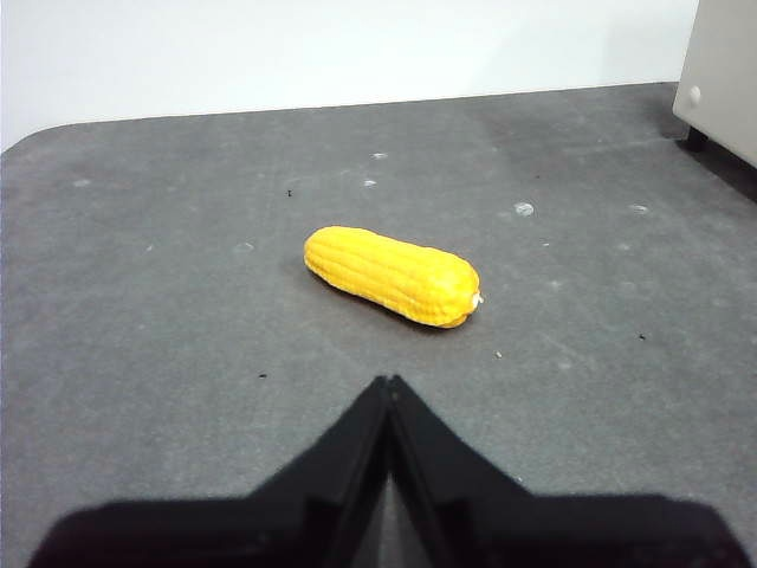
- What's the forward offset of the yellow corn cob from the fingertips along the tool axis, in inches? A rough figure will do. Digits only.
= 7
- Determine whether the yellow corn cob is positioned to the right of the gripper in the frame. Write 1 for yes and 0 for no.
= 1
